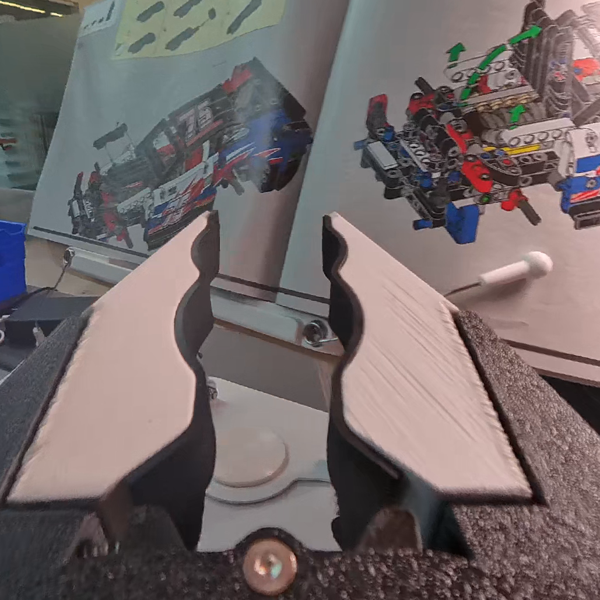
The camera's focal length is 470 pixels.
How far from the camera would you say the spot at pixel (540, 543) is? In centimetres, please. Roughly 6.2 cm.
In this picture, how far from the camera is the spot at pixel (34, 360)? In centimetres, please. Roughly 8.2 cm.
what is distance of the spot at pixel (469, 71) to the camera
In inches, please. Roughly 7.2 in.
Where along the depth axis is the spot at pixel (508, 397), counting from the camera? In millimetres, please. Roughly 80 mm.
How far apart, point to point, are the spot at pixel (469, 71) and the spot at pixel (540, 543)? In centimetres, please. Roughly 17.5 cm.
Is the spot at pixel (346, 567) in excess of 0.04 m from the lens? Yes.
